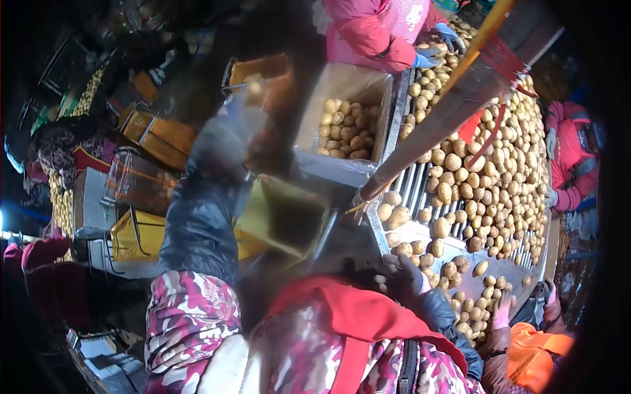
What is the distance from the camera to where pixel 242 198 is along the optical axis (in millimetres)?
375

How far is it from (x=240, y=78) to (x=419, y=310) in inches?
45.29

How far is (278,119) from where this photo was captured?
0.828 m

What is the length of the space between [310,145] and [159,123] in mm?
854

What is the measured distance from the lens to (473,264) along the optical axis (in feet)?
1.530

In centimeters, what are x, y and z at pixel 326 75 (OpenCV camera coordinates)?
(8.3, -43.7, 64.7)

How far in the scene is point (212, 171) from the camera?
30.7cm

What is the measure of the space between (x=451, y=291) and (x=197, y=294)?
2.289 feet

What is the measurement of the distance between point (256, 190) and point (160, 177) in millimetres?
943

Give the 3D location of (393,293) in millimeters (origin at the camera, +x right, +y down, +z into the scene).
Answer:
(203, 224, 387)

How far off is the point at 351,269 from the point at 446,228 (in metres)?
0.838

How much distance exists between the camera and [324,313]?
0.213m

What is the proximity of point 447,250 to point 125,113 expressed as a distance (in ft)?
8.064

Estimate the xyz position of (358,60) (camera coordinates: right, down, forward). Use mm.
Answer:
(201, -494, 606)

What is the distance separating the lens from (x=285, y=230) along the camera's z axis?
1.269m

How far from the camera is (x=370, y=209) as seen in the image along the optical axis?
492mm

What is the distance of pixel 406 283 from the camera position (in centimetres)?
36.5

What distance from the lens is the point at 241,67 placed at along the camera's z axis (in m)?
0.833
